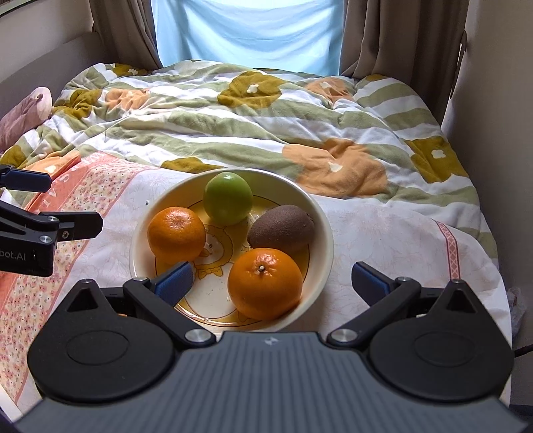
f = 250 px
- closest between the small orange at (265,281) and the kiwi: The small orange
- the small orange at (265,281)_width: 2.4 inches
